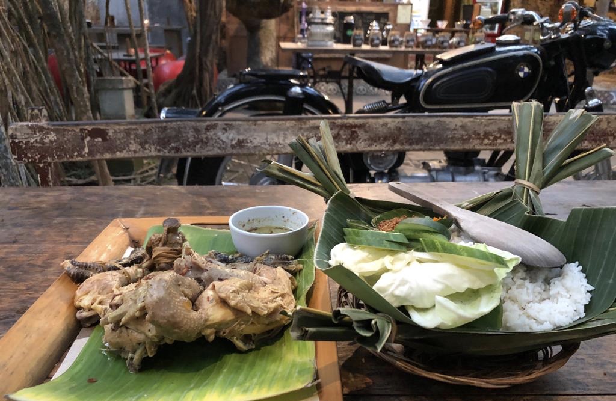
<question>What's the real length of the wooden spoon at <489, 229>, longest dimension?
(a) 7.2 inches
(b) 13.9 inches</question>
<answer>a</answer>
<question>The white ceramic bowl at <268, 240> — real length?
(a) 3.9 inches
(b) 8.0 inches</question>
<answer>a</answer>
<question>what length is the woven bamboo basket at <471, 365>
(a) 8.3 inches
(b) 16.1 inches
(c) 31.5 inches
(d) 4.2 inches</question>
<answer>a</answer>
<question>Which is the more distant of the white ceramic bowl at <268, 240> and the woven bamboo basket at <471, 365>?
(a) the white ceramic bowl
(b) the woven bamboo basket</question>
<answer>a</answer>
